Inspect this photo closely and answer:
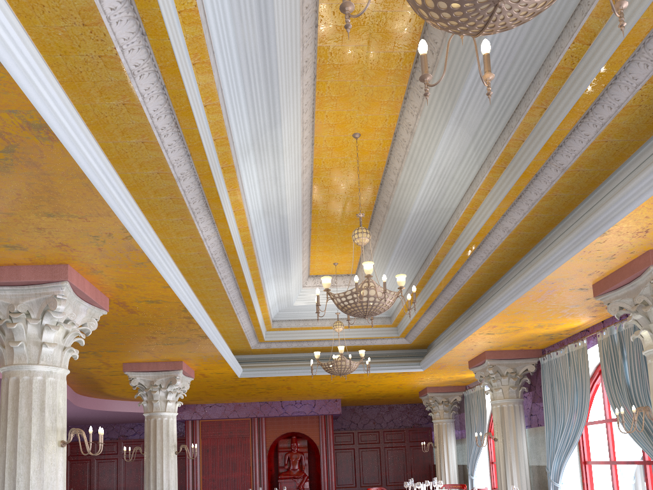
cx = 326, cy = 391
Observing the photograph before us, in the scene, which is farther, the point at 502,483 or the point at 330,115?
the point at 502,483

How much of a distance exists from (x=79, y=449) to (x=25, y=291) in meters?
14.6

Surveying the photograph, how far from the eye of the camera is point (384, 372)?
1192cm

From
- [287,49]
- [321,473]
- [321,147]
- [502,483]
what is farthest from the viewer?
[321,473]

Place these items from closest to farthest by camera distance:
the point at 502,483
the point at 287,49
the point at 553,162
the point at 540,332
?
the point at 287,49, the point at 553,162, the point at 540,332, the point at 502,483

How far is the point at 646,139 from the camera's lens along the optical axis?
14.3 ft

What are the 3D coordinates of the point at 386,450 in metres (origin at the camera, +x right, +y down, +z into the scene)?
(2.04, 2.01, 18.67)

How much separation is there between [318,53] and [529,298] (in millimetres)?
3687

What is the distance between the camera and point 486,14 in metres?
1.91

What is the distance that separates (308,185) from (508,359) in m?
5.16

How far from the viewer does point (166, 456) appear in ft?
32.0

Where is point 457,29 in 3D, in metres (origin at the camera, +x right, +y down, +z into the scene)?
(0.49, -1.34, 2.02)

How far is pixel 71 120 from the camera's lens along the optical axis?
3084 millimetres

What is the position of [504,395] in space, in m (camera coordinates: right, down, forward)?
(3.30, 0.06, 10.14)

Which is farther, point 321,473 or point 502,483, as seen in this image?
point 321,473

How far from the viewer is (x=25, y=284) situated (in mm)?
5005

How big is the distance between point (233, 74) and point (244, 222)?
2.07 m

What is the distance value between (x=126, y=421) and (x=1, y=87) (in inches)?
629

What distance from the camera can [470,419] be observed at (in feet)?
46.2

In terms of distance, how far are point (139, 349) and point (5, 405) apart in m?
3.64

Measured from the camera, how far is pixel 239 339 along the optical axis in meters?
10.7

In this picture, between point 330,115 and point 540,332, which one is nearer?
point 330,115

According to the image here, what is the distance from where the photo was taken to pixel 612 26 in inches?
137
